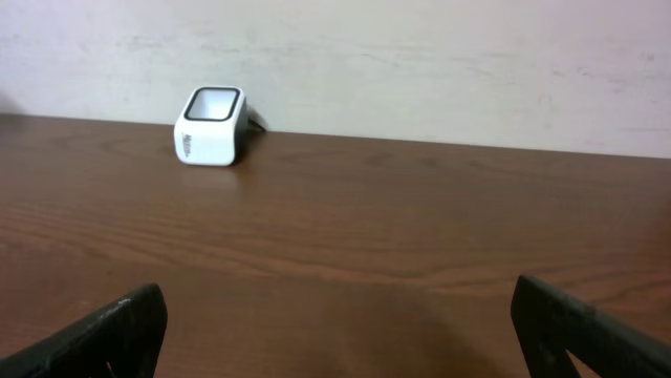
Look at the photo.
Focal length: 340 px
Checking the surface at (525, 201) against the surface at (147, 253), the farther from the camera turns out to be the surface at (525, 201).
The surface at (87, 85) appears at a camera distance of 25 inches.
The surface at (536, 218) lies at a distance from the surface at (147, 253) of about 18 inches.
